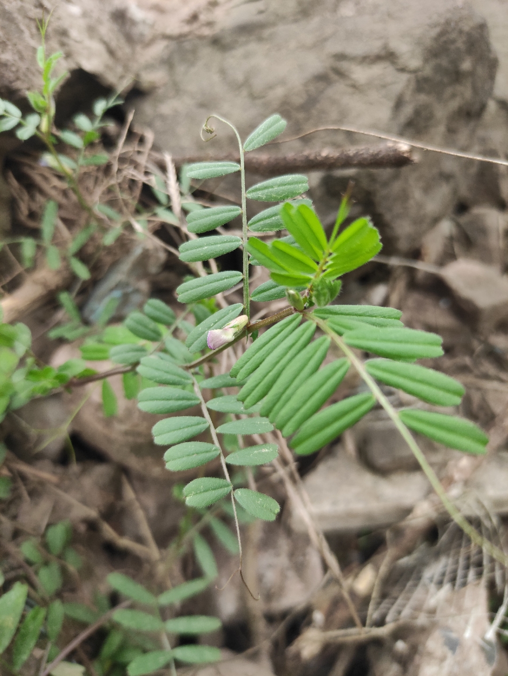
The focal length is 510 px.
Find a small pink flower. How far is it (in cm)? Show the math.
Pixel: (226, 333)
Edges: (208, 345), (248, 318)
Span in pixels = sqrt((248 - 208)^2 + (345 - 318)^2) = 48 px
Real span: about 1.3 cm
Distance from the camera = focal length * real span / span in pixels = 510 * 1.3 / 48 = 13.8 cm
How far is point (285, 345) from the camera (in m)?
0.11
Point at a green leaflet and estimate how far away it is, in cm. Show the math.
Pixel: (395, 342)
Edges: (342, 337), (441, 348)
Span in pixels = sqrt((441 - 342)^2 + (348 - 337)^2) = 100 px
Real span: about 2.0 cm
Distance from the camera = focal length * real span / span in pixels = 510 * 2.0 / 100 = 10.2 cm
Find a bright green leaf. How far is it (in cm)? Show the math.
Pixel: (446, 430)
Edges: (399, 413), (486, 444)
Span in pixels = sqrt((486 - 399)^2 + (444 - 413)^2) = 92 px
Real span: about 1.7 cm
Distance from the camera = focal length * real span / span in pixels = 510 * 1.7 / 92 = 9.4 cm
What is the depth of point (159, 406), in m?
0.15
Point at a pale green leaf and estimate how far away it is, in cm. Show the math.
Pixel: (208, 286)
Edges: (178, 295), (242, 274)
Span in pixels = sqrt((242 - 178)^2 + (295 - 274)^2) = 67 px
Real span: about 1.9 cm
Distance from the camera = focal length * real span / span in pixels = 510 * 1.9 / 67 = 14.5 cm
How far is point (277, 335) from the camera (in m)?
0.12
